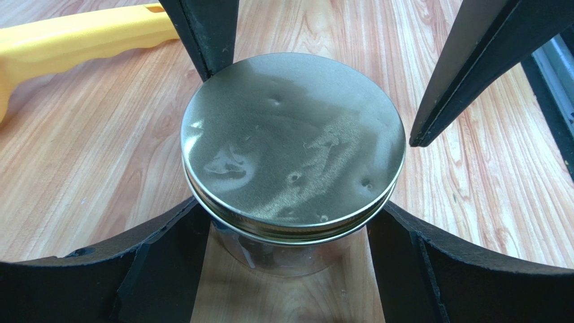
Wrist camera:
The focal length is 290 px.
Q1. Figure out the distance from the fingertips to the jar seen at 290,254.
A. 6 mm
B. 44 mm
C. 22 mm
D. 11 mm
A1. B

